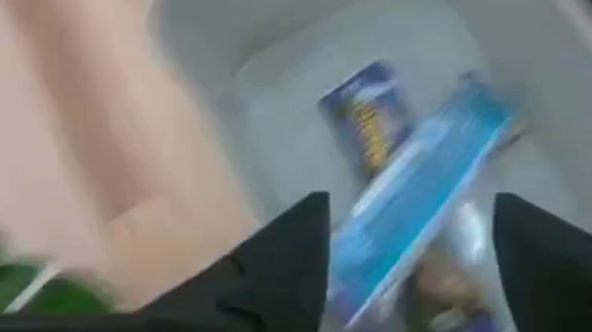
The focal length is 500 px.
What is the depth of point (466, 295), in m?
0.234
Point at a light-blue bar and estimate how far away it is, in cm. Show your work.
Location: (417, 208)
Edges: (331, 311), (494, 91)
Apparent size = sqrt((494 - 331)**2 + (311 - 91)**2) = 274 px
Real size ~ 12.9 cm
Depth = focal length * real size / apparent size = 500 * 12.9 / 274 = 23.5 cm
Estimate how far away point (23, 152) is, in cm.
25.7
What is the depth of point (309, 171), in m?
0.252
